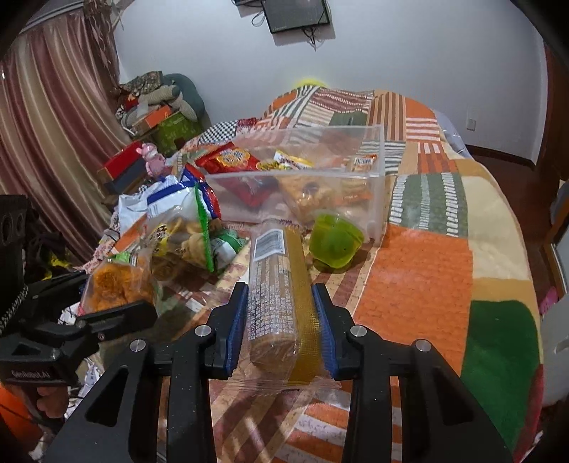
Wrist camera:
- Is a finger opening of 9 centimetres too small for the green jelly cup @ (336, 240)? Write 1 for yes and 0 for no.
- 0
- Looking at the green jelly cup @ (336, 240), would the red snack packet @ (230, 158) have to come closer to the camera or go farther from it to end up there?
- closer
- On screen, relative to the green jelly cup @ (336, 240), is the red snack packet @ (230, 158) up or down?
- up
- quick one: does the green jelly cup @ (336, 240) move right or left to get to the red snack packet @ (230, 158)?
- left
